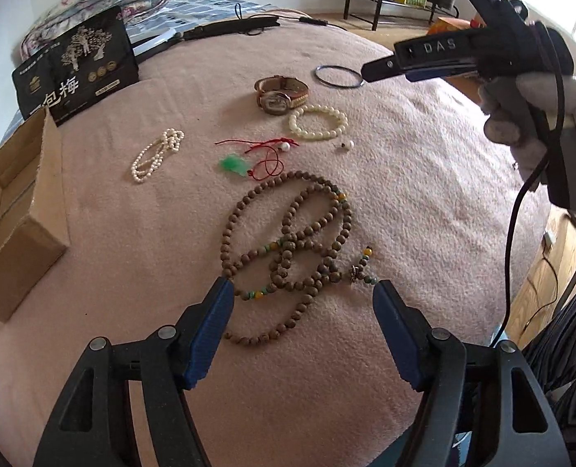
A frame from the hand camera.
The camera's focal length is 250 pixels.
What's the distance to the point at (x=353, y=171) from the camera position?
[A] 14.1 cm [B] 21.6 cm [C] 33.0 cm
[B]
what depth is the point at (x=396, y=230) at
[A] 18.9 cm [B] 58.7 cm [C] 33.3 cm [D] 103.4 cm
[A]
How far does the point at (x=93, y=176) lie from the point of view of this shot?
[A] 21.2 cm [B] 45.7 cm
[A]
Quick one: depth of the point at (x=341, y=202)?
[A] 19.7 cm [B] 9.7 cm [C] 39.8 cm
[A]
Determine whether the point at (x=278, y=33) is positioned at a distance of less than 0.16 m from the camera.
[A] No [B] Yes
[A]
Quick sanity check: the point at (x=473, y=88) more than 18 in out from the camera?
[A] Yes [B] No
[A]
